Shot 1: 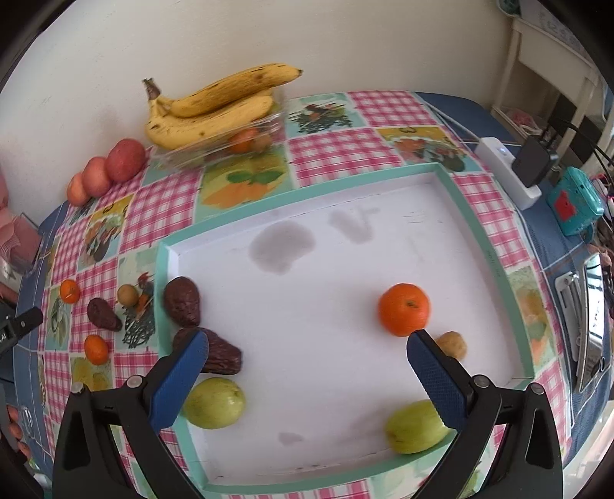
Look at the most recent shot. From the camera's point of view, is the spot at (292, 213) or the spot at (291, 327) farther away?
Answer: The spot at (292, 213) is more distant.
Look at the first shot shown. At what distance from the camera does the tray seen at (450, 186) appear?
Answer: It's about 19.2 cm away.
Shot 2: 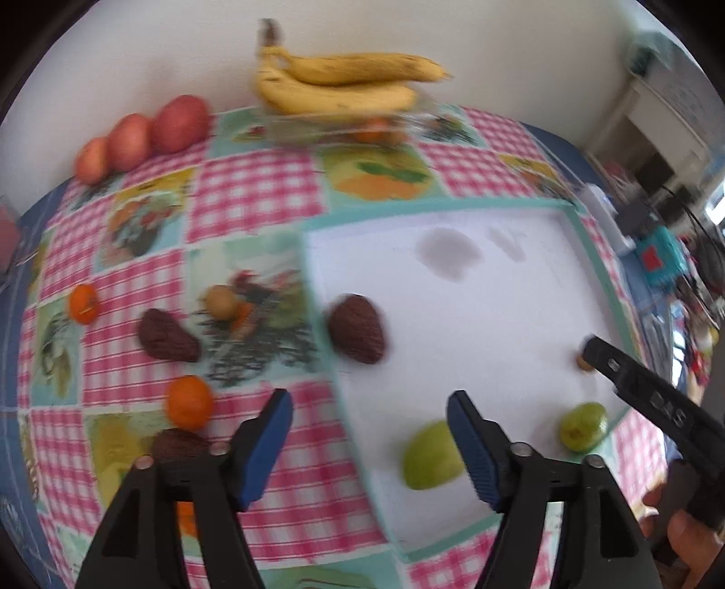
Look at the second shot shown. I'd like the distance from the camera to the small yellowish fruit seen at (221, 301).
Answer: About 16.3 cm from the camera.
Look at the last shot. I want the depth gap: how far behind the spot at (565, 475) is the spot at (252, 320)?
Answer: Around 12.2 cm, I think.
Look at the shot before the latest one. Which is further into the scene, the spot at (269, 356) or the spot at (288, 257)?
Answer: The spot at (288, 257) is deeper.
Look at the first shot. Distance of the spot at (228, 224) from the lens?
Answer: Its depth is about 20.7 cm.
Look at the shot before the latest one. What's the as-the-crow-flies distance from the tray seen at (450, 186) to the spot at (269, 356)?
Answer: Close to 22.6 cm.
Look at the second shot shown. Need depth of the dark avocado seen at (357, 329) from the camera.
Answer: About 16.0 cm from the camera.
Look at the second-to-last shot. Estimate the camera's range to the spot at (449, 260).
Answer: It's about 18.6 cm away.
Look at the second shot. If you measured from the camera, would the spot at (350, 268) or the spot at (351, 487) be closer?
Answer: The spot at (351, 487), I think.
